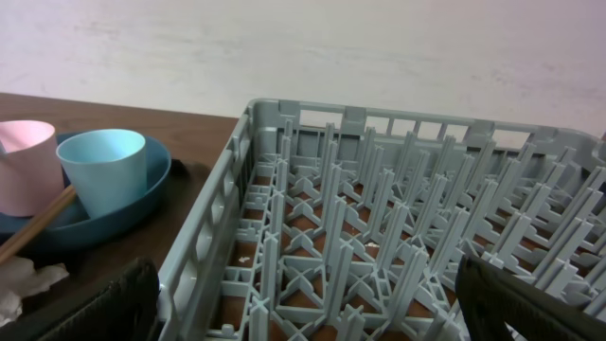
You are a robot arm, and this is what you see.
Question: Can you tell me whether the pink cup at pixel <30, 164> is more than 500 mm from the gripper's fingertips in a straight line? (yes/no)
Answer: no

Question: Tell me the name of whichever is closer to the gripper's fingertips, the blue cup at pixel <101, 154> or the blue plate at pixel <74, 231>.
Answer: the blue plate

